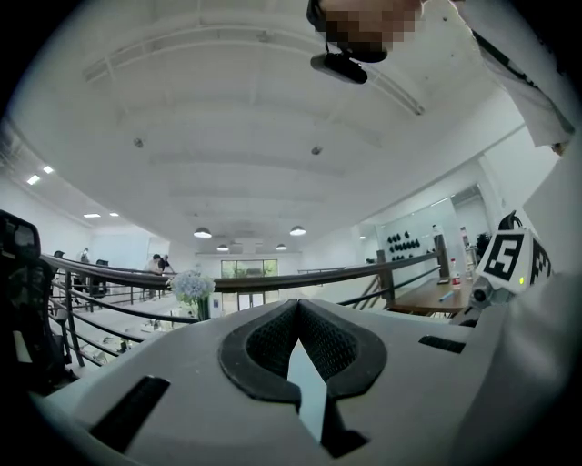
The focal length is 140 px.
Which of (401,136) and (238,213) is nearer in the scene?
(401,136)

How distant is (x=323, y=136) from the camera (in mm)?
2458

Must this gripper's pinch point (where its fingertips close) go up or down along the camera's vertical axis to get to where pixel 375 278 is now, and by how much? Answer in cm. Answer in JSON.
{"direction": "down", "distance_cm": 99.7}

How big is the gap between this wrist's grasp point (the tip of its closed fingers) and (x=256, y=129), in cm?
297.0

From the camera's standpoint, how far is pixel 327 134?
240.8cm

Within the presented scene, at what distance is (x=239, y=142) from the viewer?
241.4cm

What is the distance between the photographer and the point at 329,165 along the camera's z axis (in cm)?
328.2

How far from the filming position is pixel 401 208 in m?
3.306

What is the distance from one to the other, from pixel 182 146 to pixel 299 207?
3.995m

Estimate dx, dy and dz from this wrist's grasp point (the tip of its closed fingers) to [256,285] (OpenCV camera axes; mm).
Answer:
(-213, 231, 574)

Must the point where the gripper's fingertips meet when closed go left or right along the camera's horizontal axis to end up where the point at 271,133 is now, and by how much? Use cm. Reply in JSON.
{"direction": "left", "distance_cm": 48.1}

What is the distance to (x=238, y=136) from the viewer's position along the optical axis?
228.8 centimetres

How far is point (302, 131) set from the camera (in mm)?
2336

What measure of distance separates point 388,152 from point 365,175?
32.32 inches

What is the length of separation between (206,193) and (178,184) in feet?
2.859

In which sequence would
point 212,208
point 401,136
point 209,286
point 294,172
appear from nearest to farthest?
point 209,286 < point 401,136 < point 294,172 < point 212,208

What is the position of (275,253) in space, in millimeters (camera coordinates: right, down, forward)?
(-1017, 1126, 6954)

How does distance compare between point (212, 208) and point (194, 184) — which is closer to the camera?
point (194, 184)

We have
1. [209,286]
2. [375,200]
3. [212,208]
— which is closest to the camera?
[209,286]

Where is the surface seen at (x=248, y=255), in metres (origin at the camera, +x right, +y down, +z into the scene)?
(-2.327, 1.175, 6.544)

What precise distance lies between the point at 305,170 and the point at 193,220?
4.594 metres

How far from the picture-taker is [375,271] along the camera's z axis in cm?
97.8

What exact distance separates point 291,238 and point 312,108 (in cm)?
566.5

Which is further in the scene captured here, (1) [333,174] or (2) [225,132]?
(1) [333,174]

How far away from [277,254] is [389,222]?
206.10 inches

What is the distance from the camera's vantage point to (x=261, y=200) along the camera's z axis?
170.86 inches

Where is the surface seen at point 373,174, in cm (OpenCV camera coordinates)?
(185.8, -137.8, 291.8)
